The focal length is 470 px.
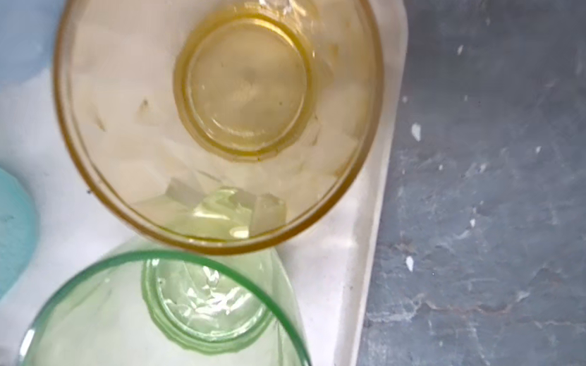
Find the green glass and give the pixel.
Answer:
(137, 361)

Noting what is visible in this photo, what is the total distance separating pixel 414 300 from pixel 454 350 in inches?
1.17

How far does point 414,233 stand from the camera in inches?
8.70

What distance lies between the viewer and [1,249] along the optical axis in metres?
0.186

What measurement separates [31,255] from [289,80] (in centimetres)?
14.2

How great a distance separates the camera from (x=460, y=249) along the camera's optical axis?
0.222 m

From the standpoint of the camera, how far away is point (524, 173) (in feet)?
0.708

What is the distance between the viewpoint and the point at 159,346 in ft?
0.728

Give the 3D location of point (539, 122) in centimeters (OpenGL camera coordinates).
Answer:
(10.8, 2.6, -21.2)

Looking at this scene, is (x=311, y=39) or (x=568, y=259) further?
(x=568, y=259)

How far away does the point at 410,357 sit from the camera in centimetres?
23.2

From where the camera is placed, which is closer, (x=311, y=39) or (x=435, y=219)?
(x=311, y=39)

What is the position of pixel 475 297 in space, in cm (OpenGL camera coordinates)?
(8.3, -4.8, -22.7)

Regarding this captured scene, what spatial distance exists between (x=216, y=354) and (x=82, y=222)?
8.4 cm

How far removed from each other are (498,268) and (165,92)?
0.544ft

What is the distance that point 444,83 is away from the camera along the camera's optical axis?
0.682 feet

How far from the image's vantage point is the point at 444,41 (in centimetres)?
20.4
